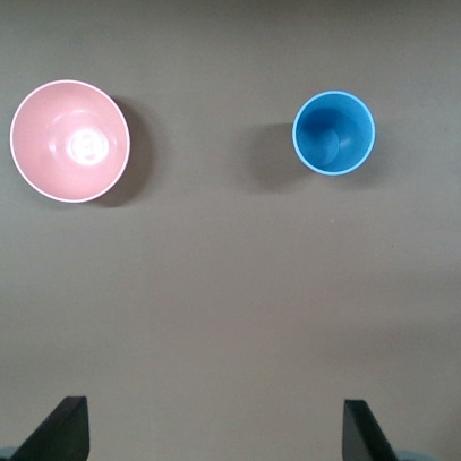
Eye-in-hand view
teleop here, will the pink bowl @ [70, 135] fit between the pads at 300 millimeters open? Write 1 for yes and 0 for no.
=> 1
